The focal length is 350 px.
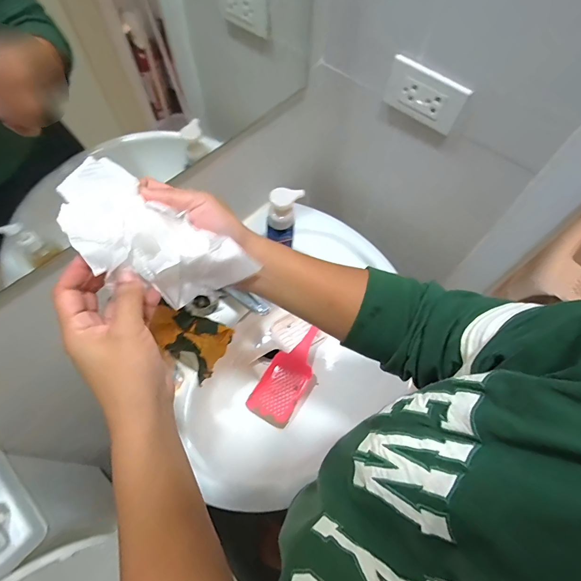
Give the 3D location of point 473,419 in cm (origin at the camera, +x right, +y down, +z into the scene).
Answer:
(10.8, 7.6, 20.5)

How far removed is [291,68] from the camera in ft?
2.10

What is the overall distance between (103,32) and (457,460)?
1.74m

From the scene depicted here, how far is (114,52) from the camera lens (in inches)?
55.26

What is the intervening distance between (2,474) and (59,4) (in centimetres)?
135.7

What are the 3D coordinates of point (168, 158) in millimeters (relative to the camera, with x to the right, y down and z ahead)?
(-333, -358, 947)

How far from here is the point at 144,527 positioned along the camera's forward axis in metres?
0.24

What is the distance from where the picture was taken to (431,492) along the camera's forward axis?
195 millimetres

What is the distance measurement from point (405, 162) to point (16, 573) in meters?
0.85

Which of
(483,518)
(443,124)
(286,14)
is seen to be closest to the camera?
(483,518)

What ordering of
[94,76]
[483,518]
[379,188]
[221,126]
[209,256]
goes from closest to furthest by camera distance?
[483,518], [209,256], [379,188], [221,126], [94,76]

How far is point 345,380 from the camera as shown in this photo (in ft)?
2.24

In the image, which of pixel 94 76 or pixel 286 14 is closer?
pixel 286 14

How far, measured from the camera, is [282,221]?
0.58 m

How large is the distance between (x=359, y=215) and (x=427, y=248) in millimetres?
164

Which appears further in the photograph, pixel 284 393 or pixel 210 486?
pixel 284 393

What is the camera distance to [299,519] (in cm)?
27.3

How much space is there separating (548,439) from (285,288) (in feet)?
0.72

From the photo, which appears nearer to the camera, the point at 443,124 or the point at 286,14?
the point at 443,124

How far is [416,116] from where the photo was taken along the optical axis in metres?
0.53

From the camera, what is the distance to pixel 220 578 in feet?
0.85

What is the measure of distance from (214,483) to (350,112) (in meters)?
0.66

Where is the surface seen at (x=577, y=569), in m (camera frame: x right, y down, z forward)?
(0.114, 0.111, 0.139)
